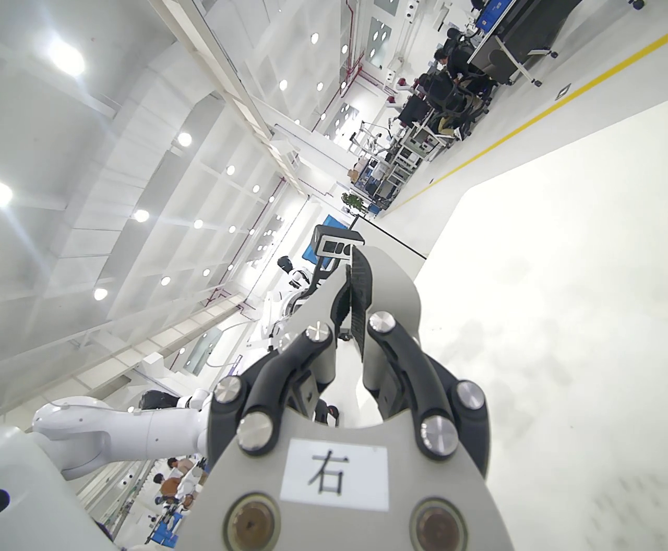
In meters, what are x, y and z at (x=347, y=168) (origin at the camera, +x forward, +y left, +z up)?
(5.211, -0.319, 1.946)

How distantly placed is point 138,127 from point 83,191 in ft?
3.326

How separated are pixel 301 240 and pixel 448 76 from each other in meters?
4.413

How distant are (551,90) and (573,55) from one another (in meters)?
0.365

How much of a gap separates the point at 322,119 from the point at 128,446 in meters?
7.077

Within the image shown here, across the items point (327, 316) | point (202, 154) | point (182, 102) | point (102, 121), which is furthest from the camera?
point (202, 154)

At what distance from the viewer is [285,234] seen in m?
6.480

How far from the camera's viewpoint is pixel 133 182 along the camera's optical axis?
327.1 centimetres

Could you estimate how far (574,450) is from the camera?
0.160 meters

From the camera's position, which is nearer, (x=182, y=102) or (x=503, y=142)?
(x=503, y=142)

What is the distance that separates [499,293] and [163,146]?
168.87 inches

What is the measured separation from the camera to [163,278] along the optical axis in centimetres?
488.6

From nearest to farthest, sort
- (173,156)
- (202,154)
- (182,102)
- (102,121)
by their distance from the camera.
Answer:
(102,121) → (182,102) → (173,156) → (202,154)

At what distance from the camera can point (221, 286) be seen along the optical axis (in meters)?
6.569

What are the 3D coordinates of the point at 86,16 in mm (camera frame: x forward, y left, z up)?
(1893, 2234, 2219)

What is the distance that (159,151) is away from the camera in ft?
10.924

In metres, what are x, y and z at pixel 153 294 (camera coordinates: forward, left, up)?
(4.934, 3.654, -0.676)

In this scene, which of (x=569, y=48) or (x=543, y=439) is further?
(x=569, y=48)

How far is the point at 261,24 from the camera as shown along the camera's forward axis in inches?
132.99

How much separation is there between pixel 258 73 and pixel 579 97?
14.007ft

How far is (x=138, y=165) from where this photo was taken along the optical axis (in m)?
3.185

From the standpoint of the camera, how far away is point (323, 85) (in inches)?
224.21

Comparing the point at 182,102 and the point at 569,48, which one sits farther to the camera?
the point at 182,102
